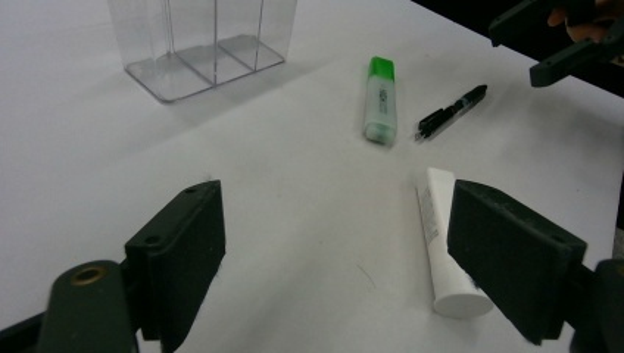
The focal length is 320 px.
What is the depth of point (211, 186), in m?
0.092
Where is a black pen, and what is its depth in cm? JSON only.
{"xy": [471, 99], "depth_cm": 30.7}
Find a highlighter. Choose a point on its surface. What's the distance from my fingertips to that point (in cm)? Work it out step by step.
Where the fingertips would meet: at (339, 198), depth ≈ 11.4 cm
Highlighter: at (380, 115), depth ≈ 24.5 cm
Ahead = object depth − fingertip depth = 24.5 − 11.4 = 13.1 cm
Right of the fingertips ≈ 4.3 cm
Down from the fingertips ≈ -5.5 cm
Distance = √(ahead² + right² + down²) = √(13.1² + 4.3² + (-5.5)²) = 14.8 cm
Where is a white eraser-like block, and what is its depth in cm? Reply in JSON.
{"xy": [462, 302], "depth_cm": 15.0}
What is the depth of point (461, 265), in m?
0.092
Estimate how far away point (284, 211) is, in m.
0.185
